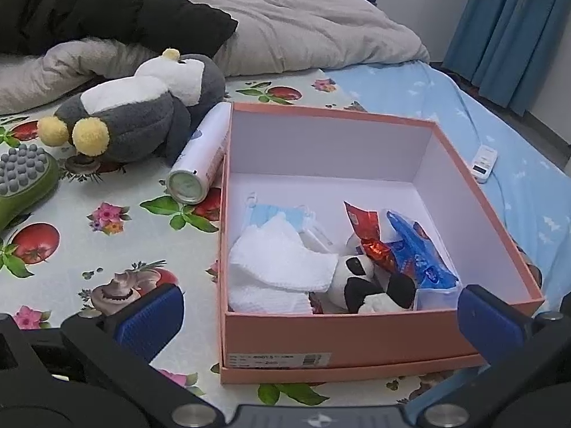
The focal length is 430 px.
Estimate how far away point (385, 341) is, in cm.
36.1
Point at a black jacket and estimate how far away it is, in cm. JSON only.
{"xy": [54, 1], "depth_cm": 64.7}
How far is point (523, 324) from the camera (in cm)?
9.2
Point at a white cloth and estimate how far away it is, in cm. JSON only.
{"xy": [277, 267], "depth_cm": 44.4}
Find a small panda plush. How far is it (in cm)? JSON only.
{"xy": [368, 284], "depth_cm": 44.4}
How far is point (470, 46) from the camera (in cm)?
246.1
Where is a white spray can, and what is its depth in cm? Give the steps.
Position in the image: (202, 155)
Edge pixels: (186, 143), (222, 161)
Size in pixels = sqrt((222 - 186)**2 + (161 - 143)**2) = 40 px
True size ~ 5.7 cm
Depth = focal length * true size / size in pixels = 430 * 5.7 / 40 = 61.3 cm
